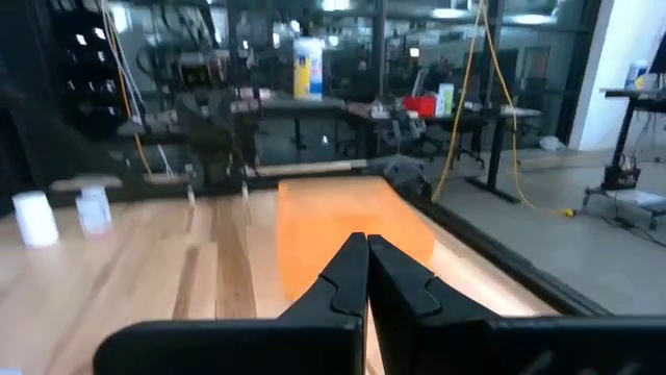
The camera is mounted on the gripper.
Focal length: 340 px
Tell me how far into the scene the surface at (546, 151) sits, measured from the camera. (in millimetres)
4573 millimetres.
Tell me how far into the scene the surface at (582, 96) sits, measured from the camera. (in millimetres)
4144 millimetres.
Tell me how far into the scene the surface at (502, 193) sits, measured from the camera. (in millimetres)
3119 millimetres.
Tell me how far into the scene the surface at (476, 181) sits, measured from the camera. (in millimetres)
3463 millimetres.
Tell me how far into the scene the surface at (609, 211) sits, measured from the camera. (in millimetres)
2817 millimetres.
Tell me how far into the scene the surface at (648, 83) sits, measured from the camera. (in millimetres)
2902 millimetres.
